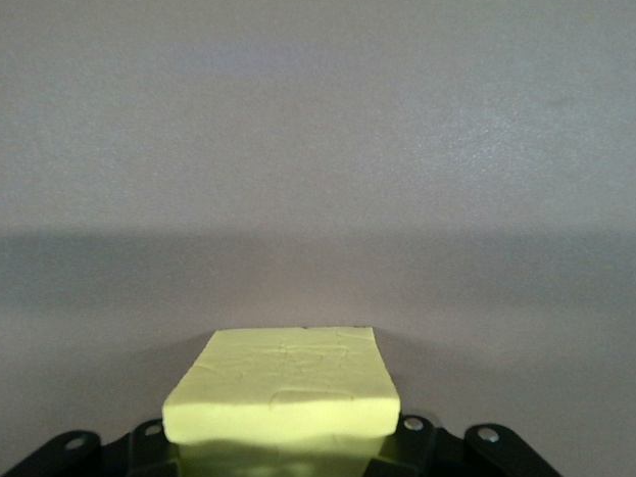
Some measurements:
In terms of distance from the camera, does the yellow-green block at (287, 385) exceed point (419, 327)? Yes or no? No.
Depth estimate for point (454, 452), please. ~10.4 cm.
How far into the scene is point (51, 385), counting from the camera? ~16.2 cm.
